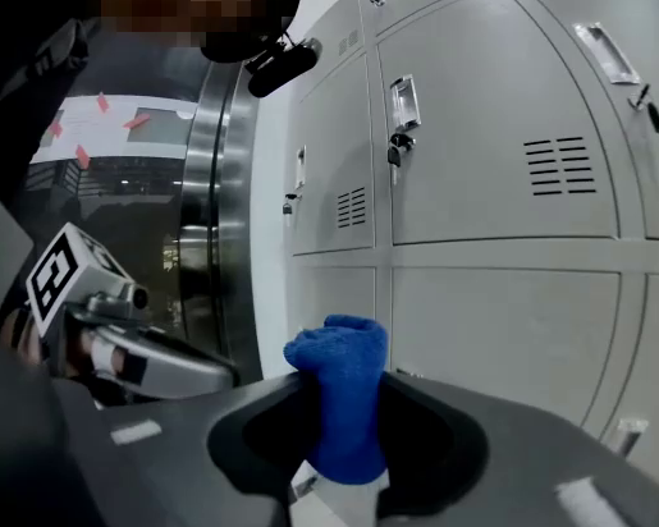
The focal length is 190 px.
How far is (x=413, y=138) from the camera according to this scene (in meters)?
0.23

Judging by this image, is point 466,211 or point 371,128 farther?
point 371,128

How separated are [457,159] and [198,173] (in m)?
0.52

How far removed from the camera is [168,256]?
391 mm

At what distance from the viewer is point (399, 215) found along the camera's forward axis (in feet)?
0.83

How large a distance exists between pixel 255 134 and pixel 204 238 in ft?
1.01

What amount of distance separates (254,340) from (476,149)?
0.58 m

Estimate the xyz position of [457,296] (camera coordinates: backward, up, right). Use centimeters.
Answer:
(-19.2, -3.6, 14.7)

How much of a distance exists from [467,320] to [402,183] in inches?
7.73

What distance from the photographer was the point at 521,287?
0.455 feet

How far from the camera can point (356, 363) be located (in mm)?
85

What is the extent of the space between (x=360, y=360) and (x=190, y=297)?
18.90 inches

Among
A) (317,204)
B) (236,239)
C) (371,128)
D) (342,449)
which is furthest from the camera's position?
(236,239)

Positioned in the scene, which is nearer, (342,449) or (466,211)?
(342,449)

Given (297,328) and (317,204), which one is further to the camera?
(297,328)

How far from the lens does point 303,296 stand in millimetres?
458

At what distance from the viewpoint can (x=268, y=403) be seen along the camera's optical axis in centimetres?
6.0

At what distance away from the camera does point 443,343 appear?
20.3cm

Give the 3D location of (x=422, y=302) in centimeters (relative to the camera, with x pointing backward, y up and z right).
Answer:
(-22.7, -4.9, 12.0)

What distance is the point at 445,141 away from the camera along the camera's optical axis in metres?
0.20

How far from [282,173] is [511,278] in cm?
55.9

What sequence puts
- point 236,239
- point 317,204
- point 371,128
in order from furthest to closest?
point 236,239, point 317,204, point 371,128

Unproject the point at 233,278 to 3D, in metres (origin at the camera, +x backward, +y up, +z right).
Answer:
(-0.453, -0.033, -0.236)
